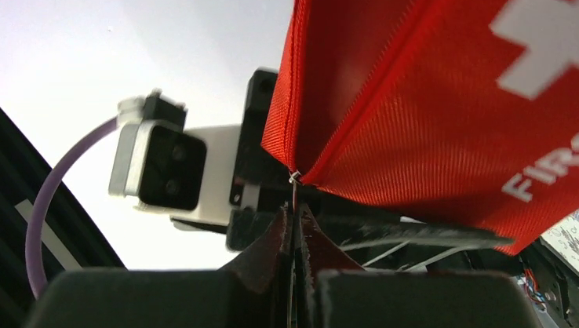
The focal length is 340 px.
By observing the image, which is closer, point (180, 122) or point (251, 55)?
point (180, 122)

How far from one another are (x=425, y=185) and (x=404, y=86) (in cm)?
4.5

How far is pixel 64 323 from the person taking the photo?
0.031m

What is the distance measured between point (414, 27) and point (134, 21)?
0.713 meters

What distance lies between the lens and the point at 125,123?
0.173m

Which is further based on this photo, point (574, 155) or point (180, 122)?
point (180, 122)

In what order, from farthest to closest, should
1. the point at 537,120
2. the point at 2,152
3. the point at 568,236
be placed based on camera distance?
the point at 2,152 > the point at 568,236 > the point at 537,120

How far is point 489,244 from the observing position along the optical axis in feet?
0.441

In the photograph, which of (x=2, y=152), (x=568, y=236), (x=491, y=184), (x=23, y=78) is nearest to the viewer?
(x=491, y=184)

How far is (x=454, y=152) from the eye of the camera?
0.406 ft

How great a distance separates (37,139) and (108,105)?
20.9 cm

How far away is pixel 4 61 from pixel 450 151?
3.026ft

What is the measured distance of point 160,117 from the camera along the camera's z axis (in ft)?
0.570

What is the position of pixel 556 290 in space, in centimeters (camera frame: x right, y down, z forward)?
(33.4, 15.8, 41.0)

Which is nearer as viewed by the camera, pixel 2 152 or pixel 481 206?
pixel 481 206

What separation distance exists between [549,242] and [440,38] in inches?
17.06

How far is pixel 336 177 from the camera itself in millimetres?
141

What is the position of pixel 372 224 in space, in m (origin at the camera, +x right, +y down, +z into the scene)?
(0.036, 0.026, 0.147)

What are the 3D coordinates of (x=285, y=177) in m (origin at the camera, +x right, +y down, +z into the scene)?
(-0.002, 0.008, 0.186)

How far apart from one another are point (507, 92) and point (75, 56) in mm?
820

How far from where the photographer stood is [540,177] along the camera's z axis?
127 mm

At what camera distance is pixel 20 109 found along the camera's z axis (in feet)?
2.521

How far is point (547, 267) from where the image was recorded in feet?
1.385
